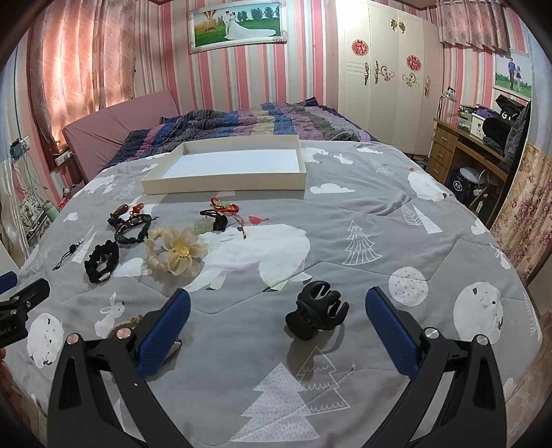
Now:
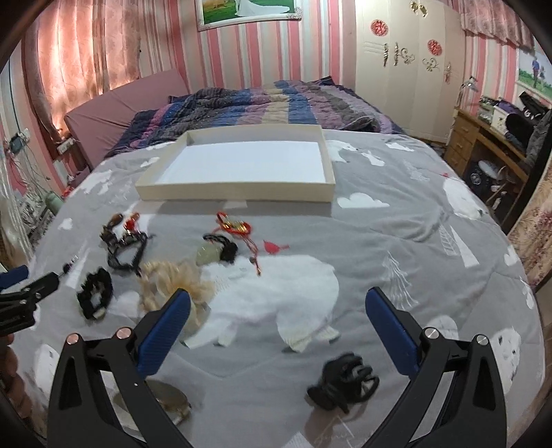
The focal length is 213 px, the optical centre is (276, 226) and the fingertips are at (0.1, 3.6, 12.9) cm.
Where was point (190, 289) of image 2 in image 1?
[188, 248]
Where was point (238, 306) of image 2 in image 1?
[227, 259]
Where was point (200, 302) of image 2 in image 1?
[196, 256]
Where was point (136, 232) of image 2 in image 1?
[142, 214]
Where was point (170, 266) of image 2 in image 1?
[172, 231]
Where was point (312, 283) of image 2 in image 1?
[287, 242]
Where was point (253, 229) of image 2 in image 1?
[240, 208]
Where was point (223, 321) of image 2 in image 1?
[214, 271]
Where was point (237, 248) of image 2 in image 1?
[227, 220]
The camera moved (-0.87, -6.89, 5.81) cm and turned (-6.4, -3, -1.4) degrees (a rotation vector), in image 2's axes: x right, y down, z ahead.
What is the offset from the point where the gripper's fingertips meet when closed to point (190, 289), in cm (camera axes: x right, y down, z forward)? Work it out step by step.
Match in image 1: (188, 248)
Lens distortion: too large to triangulate
Estimated depth ≈ 19.3 cm
Right of the camera ≈ -8.6 cm
Down from the camera ≈ 6.3 cm
Offset = (right, down, depth) - fingertips = (-8.6, 6.3, 19.3) - (0.1, 3.6, 12.9) = (-8.7, 2.7, 6.4) cm
If I closed now, would that point be between the fingertips? no
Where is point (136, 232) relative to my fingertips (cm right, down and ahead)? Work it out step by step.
Match in image 1: (142, 214)
Lens distortion: too large to triangulate
Estimated depth ≈ 25.9 cm
Right of the camera ≈ -20.2 cm
Down from the camera ≈ 0.8 cm
Offset = (right, down, depth) - fingertips = (-20.2, 0.8, 25.9) - (0.1, 3.6, 12.9) = (-20.3, -2.8, 13.0) cm
If I closed now, would that point be between the fingertips? no
